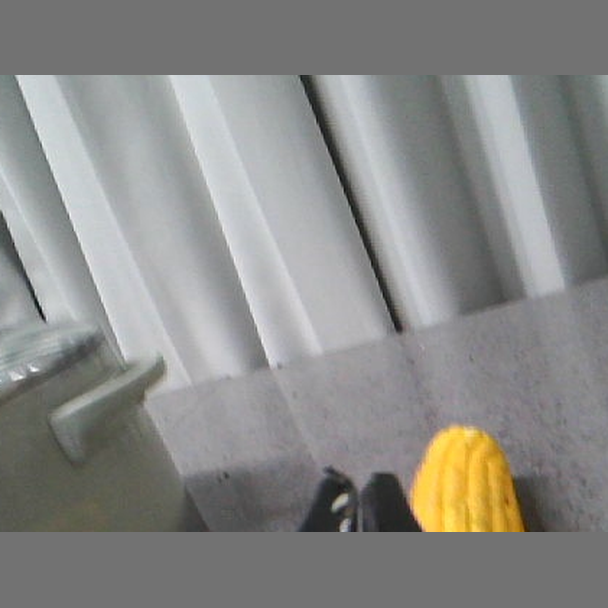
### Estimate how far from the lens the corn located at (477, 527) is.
255 millimetres.

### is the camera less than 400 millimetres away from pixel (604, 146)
No.

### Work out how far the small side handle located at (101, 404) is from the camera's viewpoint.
336 millimetres.

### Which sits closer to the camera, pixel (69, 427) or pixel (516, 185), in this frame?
Pixel (69, 427).

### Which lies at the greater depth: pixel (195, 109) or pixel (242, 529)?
Pixel (195, 109).

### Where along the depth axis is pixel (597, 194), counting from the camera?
662 millimetres.

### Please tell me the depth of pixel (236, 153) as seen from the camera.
710 millimetres.

